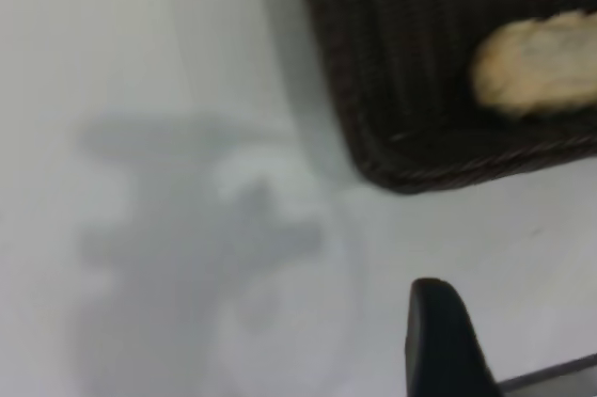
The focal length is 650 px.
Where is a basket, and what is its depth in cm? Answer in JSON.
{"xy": [394, 75], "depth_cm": 45.1}
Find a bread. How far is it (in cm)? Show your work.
Location: (553, 59)
Endpoints: (545, 20), (559, 110)
Size in pixels = √((559 − 545)² + (110 − 20)²) = 91 px
Physical size ≈ 5.8 cm
Depth = focal length × physical size / size in pixels = 650 × 5.8 / 91 = 41.4 cm
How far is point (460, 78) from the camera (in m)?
0.46
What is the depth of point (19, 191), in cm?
43.5
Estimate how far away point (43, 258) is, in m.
0.44
